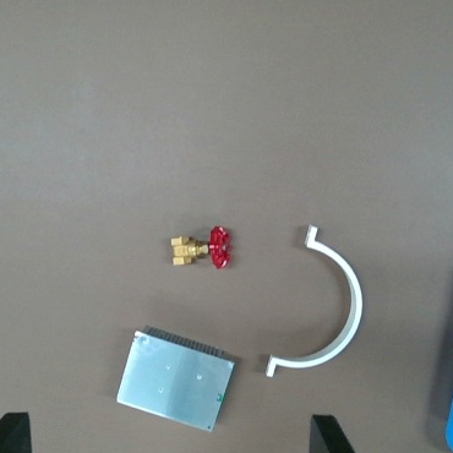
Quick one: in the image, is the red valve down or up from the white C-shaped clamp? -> Up
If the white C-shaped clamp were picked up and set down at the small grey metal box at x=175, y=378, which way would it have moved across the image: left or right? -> Left
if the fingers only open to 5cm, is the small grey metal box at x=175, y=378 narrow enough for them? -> Nope
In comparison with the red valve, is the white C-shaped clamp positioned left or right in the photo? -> Right
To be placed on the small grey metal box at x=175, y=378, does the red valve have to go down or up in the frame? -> Down
